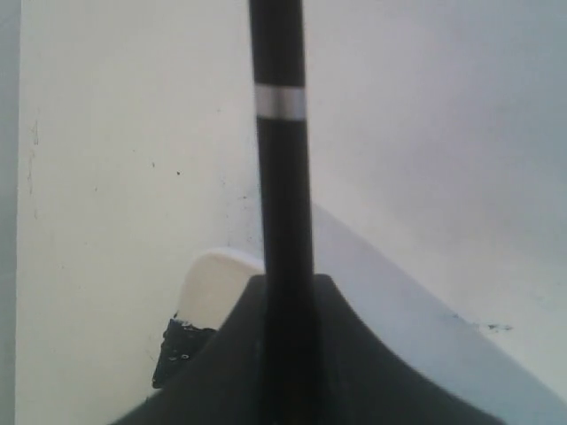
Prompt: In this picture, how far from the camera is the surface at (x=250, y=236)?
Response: 19.5 cm.

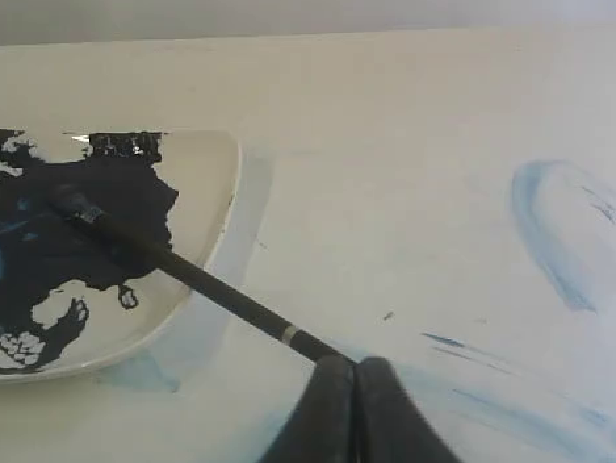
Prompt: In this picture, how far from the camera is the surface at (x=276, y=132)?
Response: 52.8 cm.

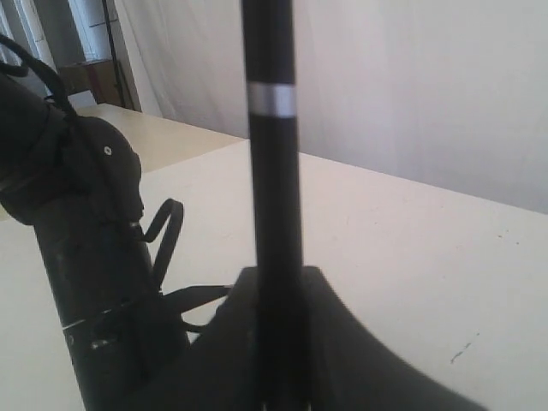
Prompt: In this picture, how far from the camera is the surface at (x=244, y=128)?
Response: 129.1 cm.

